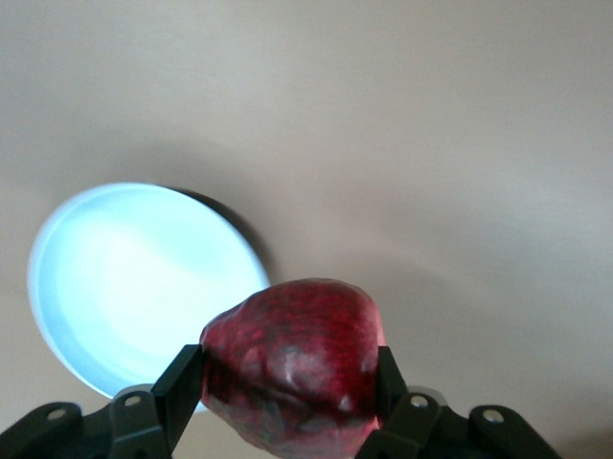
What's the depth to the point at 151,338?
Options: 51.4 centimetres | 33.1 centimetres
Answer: 33.1 centimetres
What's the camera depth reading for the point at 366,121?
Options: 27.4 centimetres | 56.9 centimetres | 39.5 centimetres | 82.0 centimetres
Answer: 27.4 centimetres
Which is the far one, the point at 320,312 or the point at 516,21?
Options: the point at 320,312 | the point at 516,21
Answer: the point at 516,21
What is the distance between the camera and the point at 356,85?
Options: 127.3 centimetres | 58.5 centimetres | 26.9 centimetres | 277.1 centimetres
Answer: 26.9 centimetres
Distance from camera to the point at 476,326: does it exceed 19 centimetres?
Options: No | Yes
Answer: Yes
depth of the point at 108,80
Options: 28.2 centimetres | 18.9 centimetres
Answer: 28.2 centimetres
